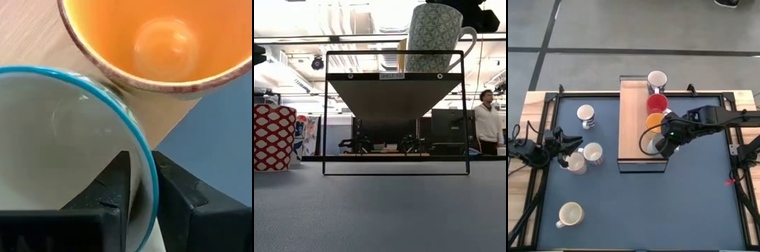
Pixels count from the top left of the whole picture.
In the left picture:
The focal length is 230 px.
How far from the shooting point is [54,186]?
0.453ft

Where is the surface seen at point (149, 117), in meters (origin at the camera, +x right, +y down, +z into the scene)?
(0.018, -0.007, 0.181)

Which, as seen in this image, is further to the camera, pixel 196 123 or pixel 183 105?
pixel 196 123

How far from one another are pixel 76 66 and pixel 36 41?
0.044 m

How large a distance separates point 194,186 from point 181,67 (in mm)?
130

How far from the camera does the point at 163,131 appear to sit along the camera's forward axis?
17.9cm

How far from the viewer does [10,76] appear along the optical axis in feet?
0.279

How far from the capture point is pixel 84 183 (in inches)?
5.64

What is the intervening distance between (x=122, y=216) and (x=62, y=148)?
3.73 inches

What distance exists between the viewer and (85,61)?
0.191 metres

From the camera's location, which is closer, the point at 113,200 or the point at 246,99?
the point at 113,200

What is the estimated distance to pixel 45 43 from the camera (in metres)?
0.197

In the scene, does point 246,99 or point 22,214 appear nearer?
point 22,214

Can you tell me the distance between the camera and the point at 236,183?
0.307 m

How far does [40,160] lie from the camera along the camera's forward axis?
14.0 centimetres

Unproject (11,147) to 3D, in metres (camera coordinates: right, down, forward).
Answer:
(-0.065, 0.012, 0.128)

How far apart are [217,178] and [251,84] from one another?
0.446ft

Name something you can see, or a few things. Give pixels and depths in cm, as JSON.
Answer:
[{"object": "orange mug", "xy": [179, 41], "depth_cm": 18.1}, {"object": "teal mug", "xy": [33, 150], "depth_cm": 13.7}]
